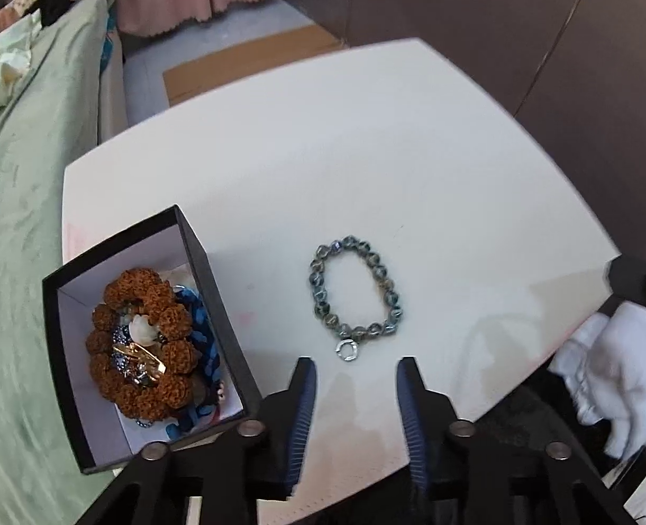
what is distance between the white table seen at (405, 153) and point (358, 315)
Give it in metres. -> 0.140
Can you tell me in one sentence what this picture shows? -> A black gripper with open jaws is over a white table that has a beaded bracelet with a round charm on it, next to an open black-edged box containing a brown beaded bracelet and other jewelry.
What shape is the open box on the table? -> Square with raised sides
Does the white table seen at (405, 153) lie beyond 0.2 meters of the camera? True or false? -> True
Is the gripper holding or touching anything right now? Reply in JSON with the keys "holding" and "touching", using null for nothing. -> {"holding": null, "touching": null}
